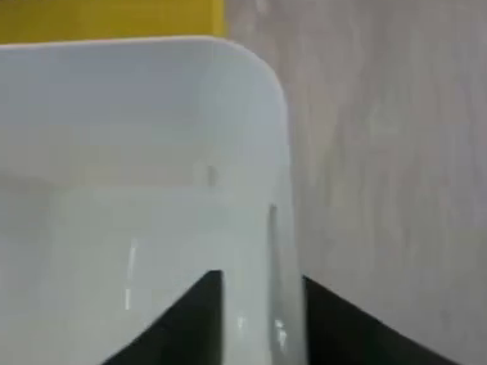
Prompt: From the tips of the fingers, how far is it to the white basket at (40, 178)? Reply in plain English.
Response: The distance from the fingertips to the white basket at (40, 178) is 11.3 centimeters.

